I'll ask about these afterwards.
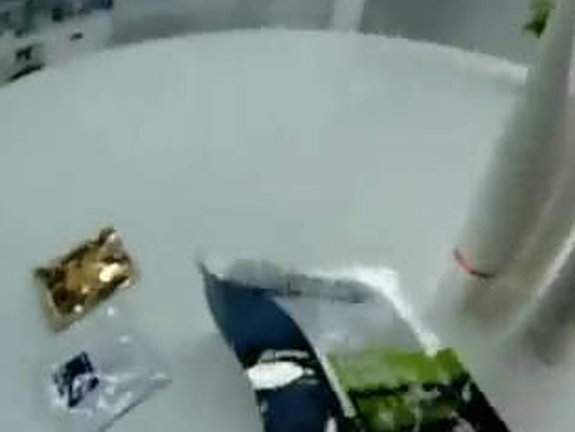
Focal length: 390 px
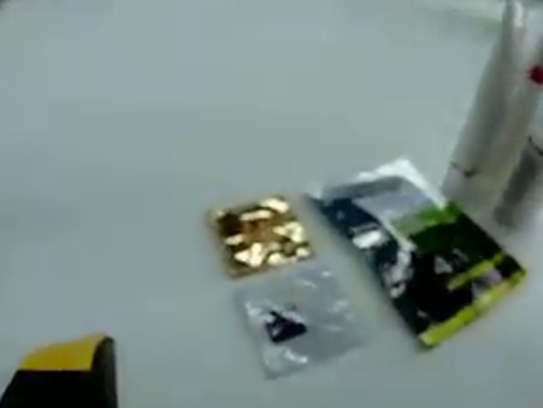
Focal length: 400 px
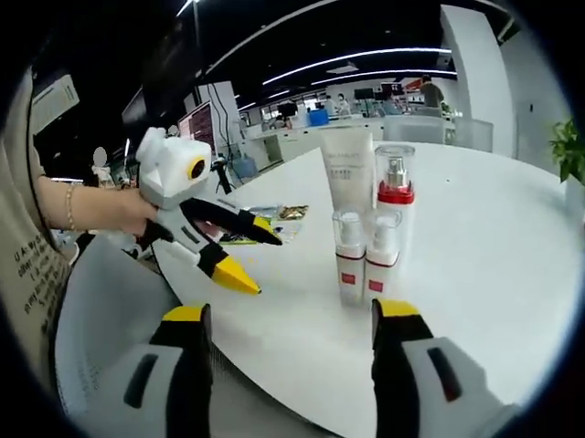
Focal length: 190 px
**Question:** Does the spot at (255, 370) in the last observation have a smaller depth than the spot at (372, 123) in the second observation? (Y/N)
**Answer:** Y

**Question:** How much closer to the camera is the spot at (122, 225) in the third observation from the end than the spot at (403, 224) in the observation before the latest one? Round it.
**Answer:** 4 centimetres

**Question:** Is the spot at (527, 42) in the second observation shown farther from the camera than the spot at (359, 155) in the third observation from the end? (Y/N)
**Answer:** N

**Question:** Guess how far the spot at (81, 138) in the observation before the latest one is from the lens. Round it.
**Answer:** 35 centimetres

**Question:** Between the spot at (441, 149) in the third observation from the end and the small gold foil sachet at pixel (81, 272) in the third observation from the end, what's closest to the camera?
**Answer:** The small gold foil sachet at pixel (81, 272) in the third observation from the end

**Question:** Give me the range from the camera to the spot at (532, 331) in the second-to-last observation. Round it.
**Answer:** 23 centimetres

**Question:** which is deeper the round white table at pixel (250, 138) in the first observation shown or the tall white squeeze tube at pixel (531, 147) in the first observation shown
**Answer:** The round white table

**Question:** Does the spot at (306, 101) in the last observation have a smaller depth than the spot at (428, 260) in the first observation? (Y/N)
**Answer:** N

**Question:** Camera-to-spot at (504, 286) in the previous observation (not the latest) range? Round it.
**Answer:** 25 centimetres

